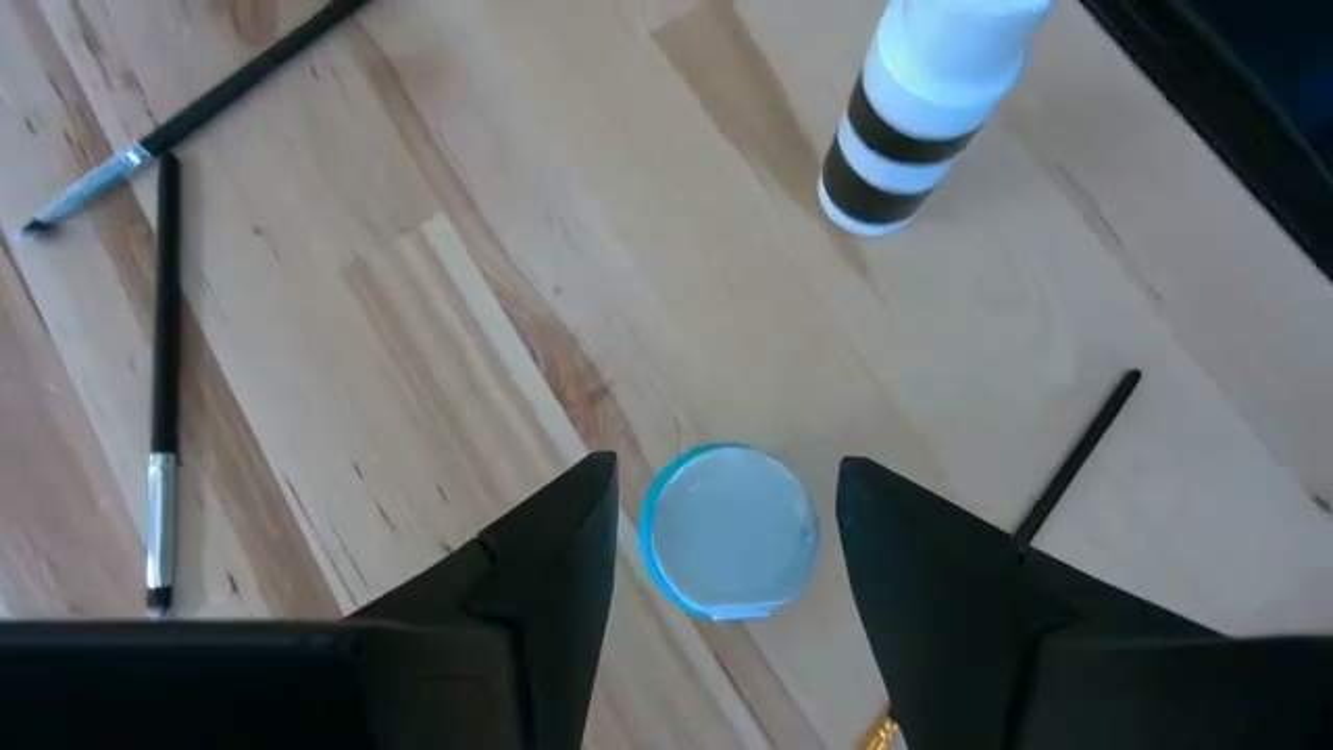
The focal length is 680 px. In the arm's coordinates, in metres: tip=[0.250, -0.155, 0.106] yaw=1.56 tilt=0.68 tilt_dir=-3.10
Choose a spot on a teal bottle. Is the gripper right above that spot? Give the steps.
Teal bottle: pixel (727, 530)
Where the gripper would land: (731, 506)
Error right in the image ~ -0.001 m
Error up in the image ~ -0.004 m
Image right, in the arm's axes = (cos(yaw), sin(yaw)) = (cos(1.56), sin(1.56)) = (0.011, 1.000)
Image up, in the arm's axes = (-sin(yaw), cos(yaw)) = (-1.000, 0.011)
Move = error right * image right + error up * image up = -0.001 * (0.011, 1.000) + (-0.004) * (-1.000, 0.011) = (0.004, -0.001) m
Goal = tip + move = (0.250, -0.155) + (0.004, -0.001) = (0.254, -0.156) m
Length of the move = sqrt(0.004**2 + (-0.001)**2) = 0.004 m
Lined up (within 0.02 m)? 0.004 < 0.02, so yes
